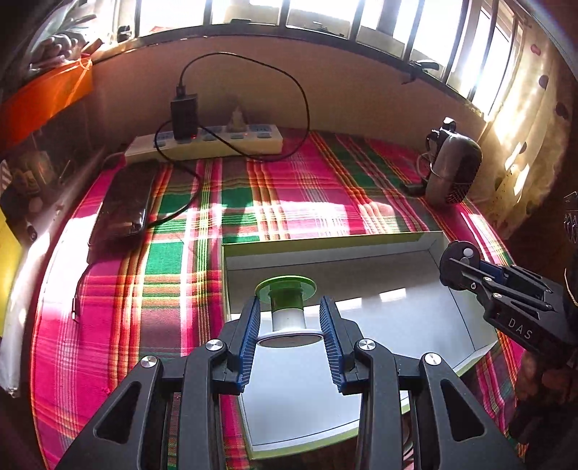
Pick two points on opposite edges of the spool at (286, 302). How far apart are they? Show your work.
True span: about 3.7 cm
Opposite edges: (285, 275), (290, 347)
Span in pixels = sqrt((290 - 285)^2 + (347 - 275)^2) = 72 px
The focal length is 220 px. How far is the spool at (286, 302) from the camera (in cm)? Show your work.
Depth = focal length * true span / span in pixels = 220 * 3.7 / 72 = 11.3 cm
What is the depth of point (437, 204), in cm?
30.5
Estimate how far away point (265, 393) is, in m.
0.129
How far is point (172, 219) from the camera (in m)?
0.217
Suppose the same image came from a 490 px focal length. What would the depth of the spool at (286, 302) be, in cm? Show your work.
Depth = focal length * true span / span in pixels = 490 * 3.7 / 72 = 25.2 cm
